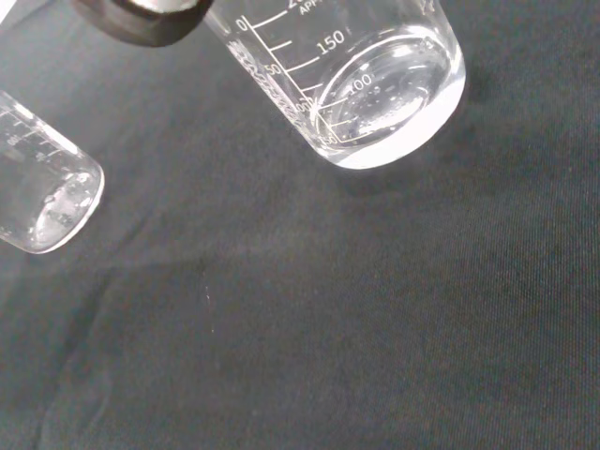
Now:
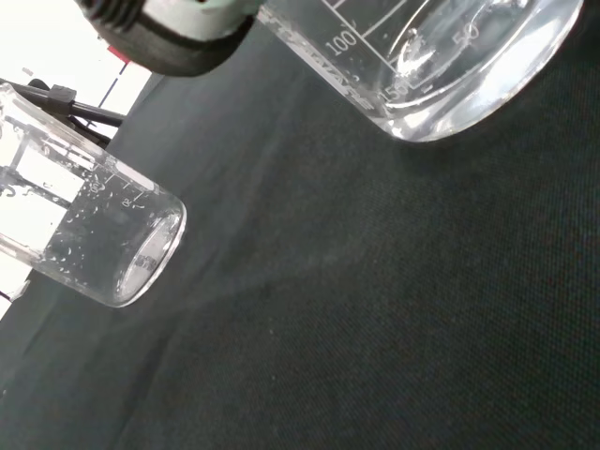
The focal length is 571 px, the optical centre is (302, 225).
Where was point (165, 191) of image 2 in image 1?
[82, 153]
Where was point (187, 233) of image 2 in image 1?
[106, 197]
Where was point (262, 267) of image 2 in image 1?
[194, 244]
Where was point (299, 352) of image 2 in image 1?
[234, 315]
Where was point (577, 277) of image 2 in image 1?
[418, 291]
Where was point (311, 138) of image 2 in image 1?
[234, 139]
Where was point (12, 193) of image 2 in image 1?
out of view
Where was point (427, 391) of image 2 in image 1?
[328, 348]
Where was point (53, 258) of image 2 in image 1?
out of view
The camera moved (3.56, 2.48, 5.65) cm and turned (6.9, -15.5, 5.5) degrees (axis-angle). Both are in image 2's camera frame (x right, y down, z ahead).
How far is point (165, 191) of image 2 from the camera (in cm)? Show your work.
Match in image 1: (82, 153)
Lens distortion: small
Without the rotation = (82, 153) rotated by (-6.9, 15.5, -5.5) degrees = (245, 238)
Shift in x = 245 − 165 = 80 px
Pixels from centre = 245 − 302 = -57 px
Depth = (focal length × move right − pixels from centre × move ahead) ÷ shift = (571 × 3.56 − (-57) × 5.65) ÷ 80 = (2032.76 − (-322.05)) ÷ 80 = 2354.81 ÷ 80 = 29.4 cm
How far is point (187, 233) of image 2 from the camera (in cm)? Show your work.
Match in image 1: (106, 197)
Lens distortion: small
Without the rotation = (106, 197) rotated by (-6.9, 15.5, -5.5) degrees = (269, 277)
Shift in x = 269 − 187 = 82 px
Pixels from centre = 269 − 302 = -33 px
Depth = (focal length × move right − pixels from centre × move ahead) ÷ shift = (571 × 3.56 − (-33) × 5.65) ÷ 82 = (2032.76 − (-186.45)) ÷ 82 = 2219.21 ÷ 82 = 27.1 cm
